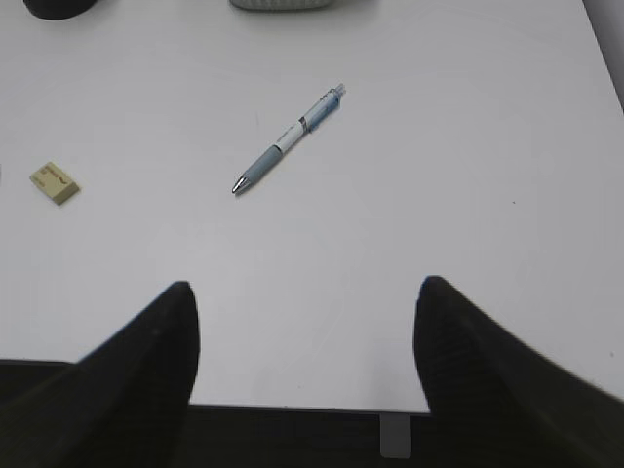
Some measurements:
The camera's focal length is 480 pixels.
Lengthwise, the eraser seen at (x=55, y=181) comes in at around 3 centimetres.
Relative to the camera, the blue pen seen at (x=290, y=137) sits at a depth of 40 centimetres.
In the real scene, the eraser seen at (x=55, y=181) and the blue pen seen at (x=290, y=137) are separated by 19 centimetres, point to point.
